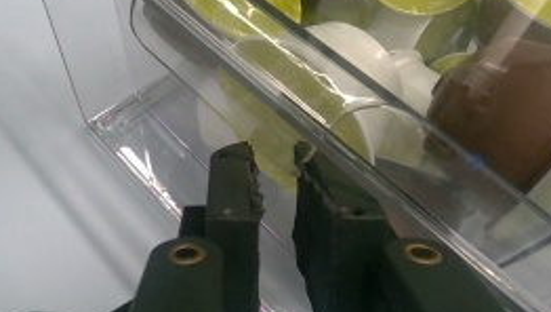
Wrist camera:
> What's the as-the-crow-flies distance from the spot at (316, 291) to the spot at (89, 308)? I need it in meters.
Roughly 0.11 meters.
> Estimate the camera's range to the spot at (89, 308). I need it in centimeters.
Roughly 16 centimeters.
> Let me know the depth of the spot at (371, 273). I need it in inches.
Roughly 3 inches.
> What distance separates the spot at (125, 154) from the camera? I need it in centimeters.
Roughly 20 centimeters.
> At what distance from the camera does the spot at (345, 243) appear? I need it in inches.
Roughly 3 inches.
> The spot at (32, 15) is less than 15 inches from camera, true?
Yes.
